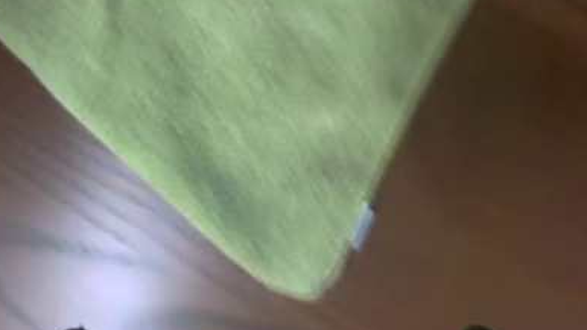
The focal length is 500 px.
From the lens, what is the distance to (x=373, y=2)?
0.219 m

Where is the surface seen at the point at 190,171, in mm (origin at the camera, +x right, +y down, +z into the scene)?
(-48, 3, 228)

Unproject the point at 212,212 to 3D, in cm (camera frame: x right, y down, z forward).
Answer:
(-3.9, 2.2, 23.1)

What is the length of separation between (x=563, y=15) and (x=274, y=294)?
18.3 centimetres

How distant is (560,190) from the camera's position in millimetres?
233

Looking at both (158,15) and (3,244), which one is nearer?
(158,15)

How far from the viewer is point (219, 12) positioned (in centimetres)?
22.0

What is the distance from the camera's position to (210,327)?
0.248m

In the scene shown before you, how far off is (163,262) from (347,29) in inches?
5.59

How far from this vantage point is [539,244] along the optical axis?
23.6cm

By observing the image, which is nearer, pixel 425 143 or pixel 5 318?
pixel 425 143

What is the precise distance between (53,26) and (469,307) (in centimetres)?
23.5

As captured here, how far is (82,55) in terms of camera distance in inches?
8.66

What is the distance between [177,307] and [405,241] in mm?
119

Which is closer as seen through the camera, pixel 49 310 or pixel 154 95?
pixel 154 95

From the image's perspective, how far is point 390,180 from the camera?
23.4 cm

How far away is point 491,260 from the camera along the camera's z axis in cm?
23.8

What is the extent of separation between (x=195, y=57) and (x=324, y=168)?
77 millimetres

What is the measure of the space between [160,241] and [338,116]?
0.106 m

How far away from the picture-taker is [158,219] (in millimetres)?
240

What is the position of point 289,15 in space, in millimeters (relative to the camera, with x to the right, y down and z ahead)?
(-2, -65, 220)
